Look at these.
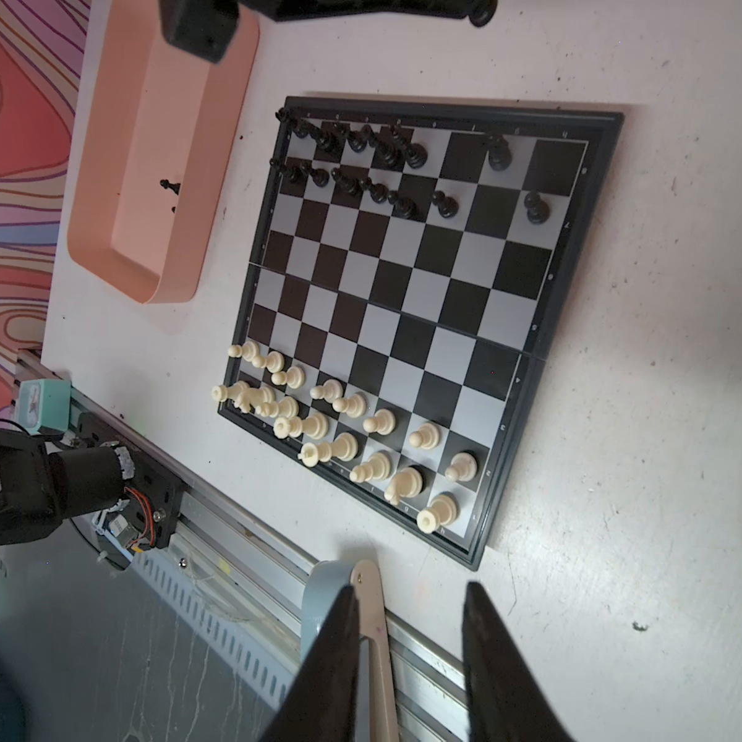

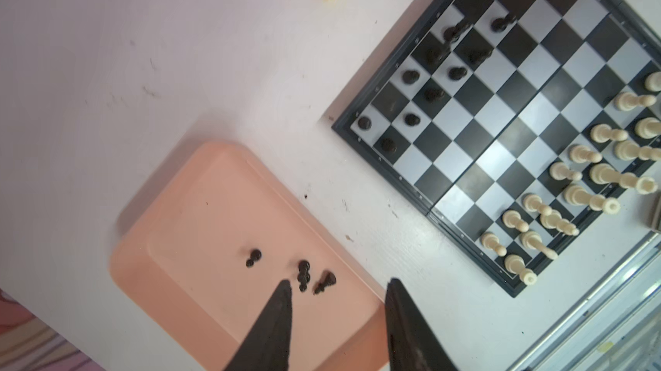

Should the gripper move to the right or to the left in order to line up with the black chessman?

Right.

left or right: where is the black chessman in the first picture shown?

Right.

